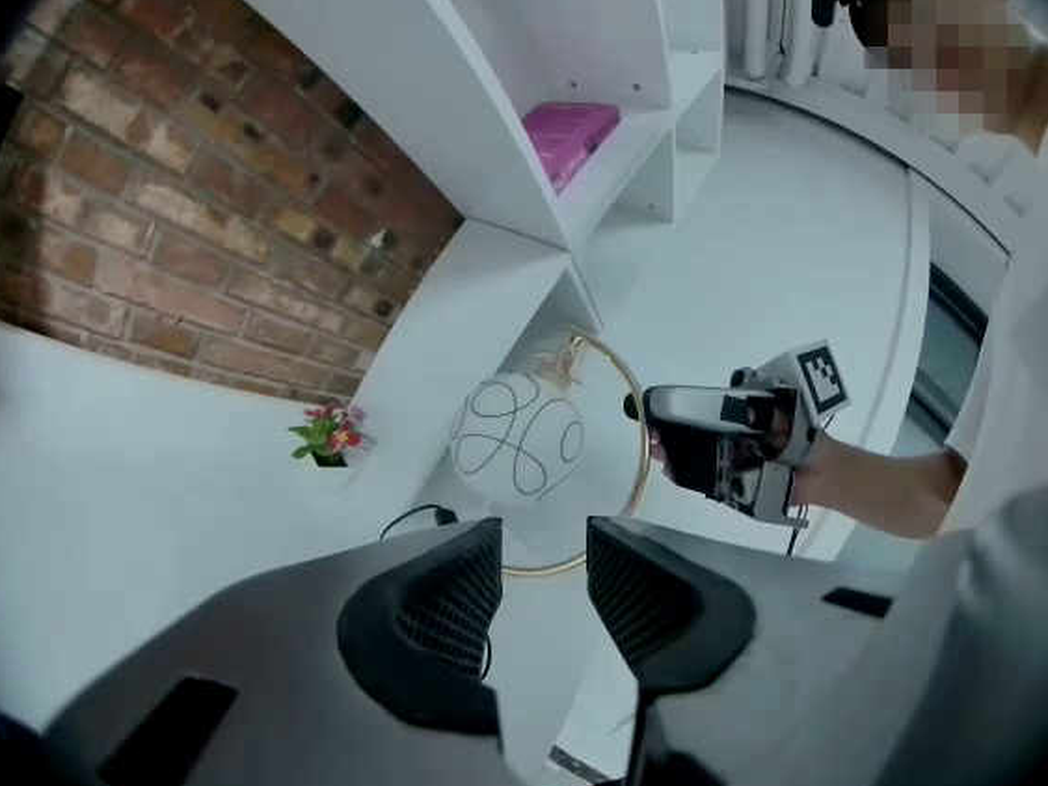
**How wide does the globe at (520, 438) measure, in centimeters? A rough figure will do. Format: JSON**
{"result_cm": 11}

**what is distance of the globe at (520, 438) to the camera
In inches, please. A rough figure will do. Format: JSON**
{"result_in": 9}

